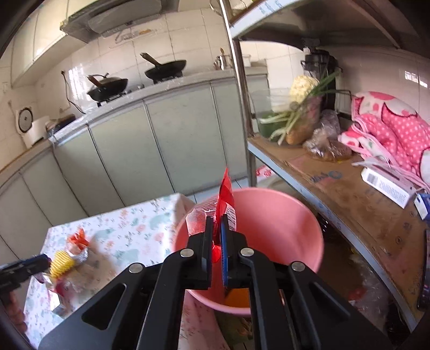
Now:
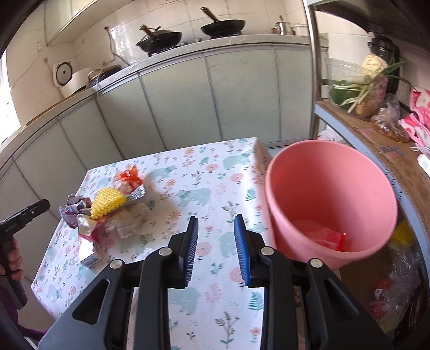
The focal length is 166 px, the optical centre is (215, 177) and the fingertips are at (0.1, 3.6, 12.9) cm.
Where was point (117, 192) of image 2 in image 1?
[66, 256]
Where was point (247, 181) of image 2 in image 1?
[166, 240]
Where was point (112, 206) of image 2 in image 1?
[65, 267]
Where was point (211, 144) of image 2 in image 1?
[141, 205]
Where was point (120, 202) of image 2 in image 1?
[70, 264]
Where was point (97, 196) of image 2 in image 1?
[54, 258]
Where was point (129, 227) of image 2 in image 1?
[80, 284]
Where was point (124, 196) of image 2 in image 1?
[73, 259]
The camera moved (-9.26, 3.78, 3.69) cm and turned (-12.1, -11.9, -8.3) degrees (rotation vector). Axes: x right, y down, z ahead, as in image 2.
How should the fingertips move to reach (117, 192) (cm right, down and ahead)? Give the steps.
Same point in image 1: (66, 256)
Lens distortion: too large to triangulate
Depth by eye ≈ 23.0 cm
Right of the camera ≈ -15.6 cm
Down from the camera ≈ 2.4 cm
Offset = (right, down, depth) − fingertips = (-15.6, 2.4, 23.0) − (0.1, 3.6, 12.9) = (-15.7, -1.2, 10.1) cm
If I closed now, would that point be between the fingertips? no
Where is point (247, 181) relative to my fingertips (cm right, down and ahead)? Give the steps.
Same point in image 1: (166, 240)
Lens distortion: too large to triangulate
Depth by eye ≈ 27.3 cm
Right of the camera = (x − centre x) × depth / focal length = (247 − 215) × 27.3 / 166 = 5.3 cm
Down from the camera = (y − centre y) × depth / focal length = (181 − 177) × 27.3 / 166 = 0.7 cm
Offset = (right, down, depth) − fingertips = (5.3, 0.7, 27.3) − (0.1, 3.6, 12.9) = (5.2, -2.9, 14.4) cm
If I closed now, would that point be between the fingertips? no
